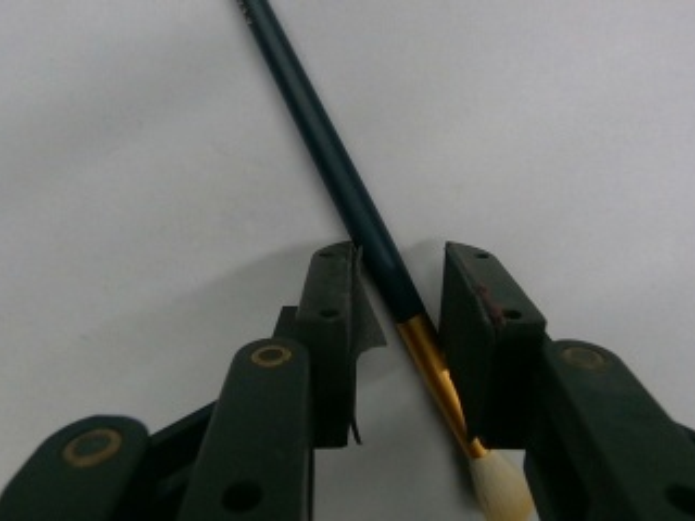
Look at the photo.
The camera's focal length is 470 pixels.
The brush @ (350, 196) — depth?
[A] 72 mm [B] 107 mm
[B]
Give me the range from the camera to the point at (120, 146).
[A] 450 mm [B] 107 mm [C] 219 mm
[B]
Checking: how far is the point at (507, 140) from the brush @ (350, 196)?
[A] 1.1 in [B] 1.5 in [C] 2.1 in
[B]
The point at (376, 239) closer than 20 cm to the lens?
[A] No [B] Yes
[B]
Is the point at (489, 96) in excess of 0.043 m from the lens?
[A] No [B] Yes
[B]
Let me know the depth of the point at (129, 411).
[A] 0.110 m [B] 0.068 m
[A]
